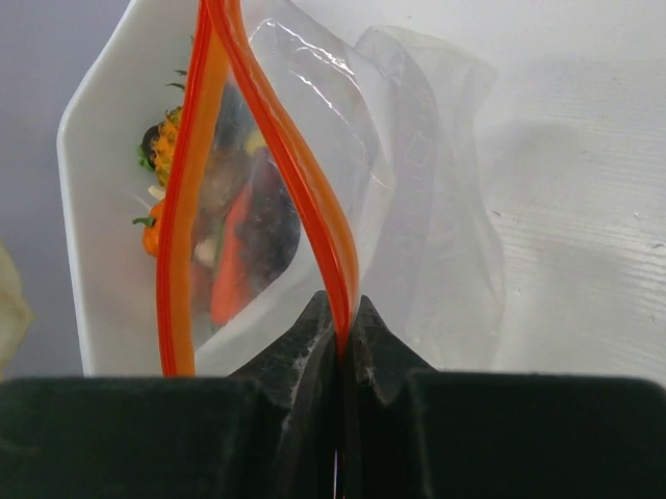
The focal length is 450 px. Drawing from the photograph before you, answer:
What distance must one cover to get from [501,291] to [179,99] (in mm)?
464

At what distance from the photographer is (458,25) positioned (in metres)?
0.39

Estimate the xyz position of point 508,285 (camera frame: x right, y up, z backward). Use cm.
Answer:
(13.1, -2.7, -33.0)

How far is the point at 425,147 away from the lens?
0.38 meters

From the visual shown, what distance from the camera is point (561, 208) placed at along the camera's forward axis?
0.31 m

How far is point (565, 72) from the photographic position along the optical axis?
0.33m

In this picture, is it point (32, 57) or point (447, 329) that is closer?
point (447, 329)

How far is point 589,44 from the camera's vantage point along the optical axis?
317 millimetres

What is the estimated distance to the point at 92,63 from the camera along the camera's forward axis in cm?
58.1

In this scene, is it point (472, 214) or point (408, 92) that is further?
point (408, 92)

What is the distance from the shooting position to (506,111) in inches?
13.80

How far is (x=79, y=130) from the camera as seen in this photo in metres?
0.57

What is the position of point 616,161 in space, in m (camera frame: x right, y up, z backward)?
(0.192, 0.060, -0.295)

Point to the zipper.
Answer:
(167, 239)

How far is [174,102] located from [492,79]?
0.40 metres

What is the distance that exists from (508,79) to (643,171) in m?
0.13

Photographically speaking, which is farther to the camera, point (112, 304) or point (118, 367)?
point (112, 304)
